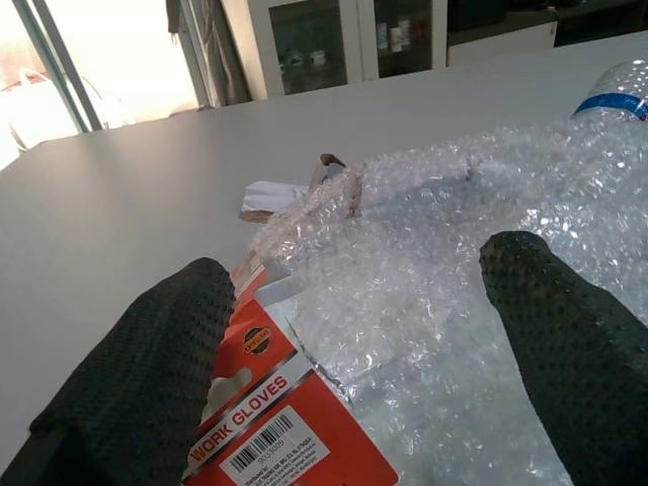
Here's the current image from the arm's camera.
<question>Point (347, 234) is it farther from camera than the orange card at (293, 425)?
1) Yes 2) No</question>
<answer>1</answer>
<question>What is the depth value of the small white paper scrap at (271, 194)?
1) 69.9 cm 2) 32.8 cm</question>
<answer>2</answer>
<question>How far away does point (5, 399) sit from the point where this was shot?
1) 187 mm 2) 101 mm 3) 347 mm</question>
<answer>1</answer>
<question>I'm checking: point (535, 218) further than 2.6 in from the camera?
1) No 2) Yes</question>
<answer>2</answer>
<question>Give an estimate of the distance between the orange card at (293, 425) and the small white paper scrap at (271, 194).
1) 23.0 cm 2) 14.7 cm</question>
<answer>1</answer>
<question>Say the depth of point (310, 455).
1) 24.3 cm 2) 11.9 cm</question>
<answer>2</answer>
